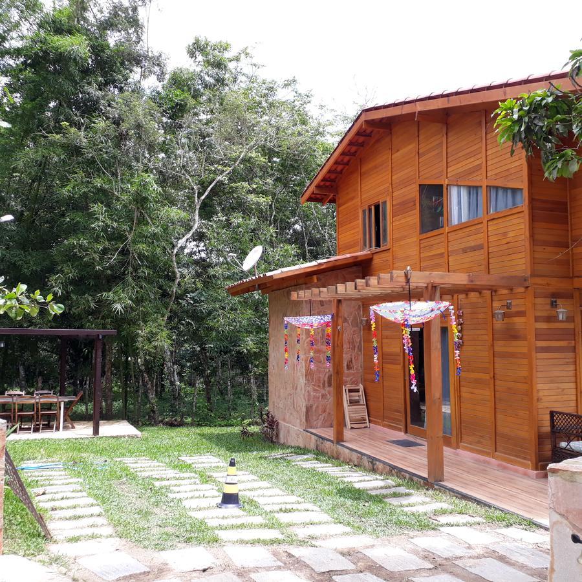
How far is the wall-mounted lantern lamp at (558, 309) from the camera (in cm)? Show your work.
Opposite edges: (552, 298), (564, 321)
True size: about 33.9 cm
Size in pixels = sqrt((564 - 552)^2 + (321 - 298)^2) = 26 px
Focal length: about 560 px
Depth = focal length * true size / size in pixels = 560 * 33.9 / 26 = 730.2 cm
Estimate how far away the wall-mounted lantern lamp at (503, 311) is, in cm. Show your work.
Opposite edges: (510, 299), (495, 320)
True size: about 35.4 cm
Size in pixels = sqrt((510 - 495)^2 + (320 - 299)^2) = 26 px
Depth = focal length * true size / size in pixels = 560 * 35.4 / 26 = 762.5 cm
